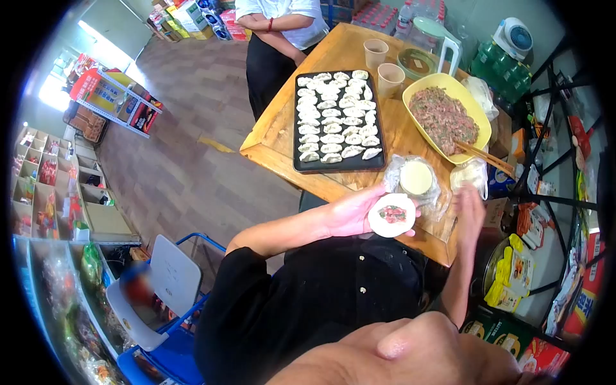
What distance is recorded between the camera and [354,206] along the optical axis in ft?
0.95

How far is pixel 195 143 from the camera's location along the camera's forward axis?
1324 mm

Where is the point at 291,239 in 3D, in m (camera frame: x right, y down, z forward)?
(-0.038, 0.079, 0.357)

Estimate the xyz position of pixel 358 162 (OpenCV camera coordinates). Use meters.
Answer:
(0.113, -0.083, 0.474)

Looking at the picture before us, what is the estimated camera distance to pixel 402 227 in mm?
299

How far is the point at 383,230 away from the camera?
0.31 m

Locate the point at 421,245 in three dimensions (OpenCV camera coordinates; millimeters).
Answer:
(272, 122, 427)

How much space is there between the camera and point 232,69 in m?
1.45

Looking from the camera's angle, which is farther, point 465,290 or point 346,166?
point 346,166

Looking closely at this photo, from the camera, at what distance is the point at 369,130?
46.5 centimetres

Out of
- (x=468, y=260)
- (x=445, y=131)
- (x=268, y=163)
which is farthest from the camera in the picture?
(x=268, y=163)

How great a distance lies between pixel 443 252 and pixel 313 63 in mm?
686

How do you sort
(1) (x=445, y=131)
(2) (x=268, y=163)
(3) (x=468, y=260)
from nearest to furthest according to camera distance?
(3) (x=468, y=260)
(1) (x=445, y=131)
(2) (x=268, y=163)

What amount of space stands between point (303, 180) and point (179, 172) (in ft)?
4.30

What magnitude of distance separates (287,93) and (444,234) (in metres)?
0.59

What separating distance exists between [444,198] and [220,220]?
4.038ft

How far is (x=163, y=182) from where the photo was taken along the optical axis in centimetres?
131.4

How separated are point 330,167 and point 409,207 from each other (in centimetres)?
23.7

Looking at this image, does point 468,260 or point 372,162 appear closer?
point 468,260

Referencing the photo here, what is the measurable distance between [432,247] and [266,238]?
399mm

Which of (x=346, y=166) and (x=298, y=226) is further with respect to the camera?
(x=346, y=166)

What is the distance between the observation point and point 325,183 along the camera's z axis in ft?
1.58

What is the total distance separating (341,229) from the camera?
1.037ft
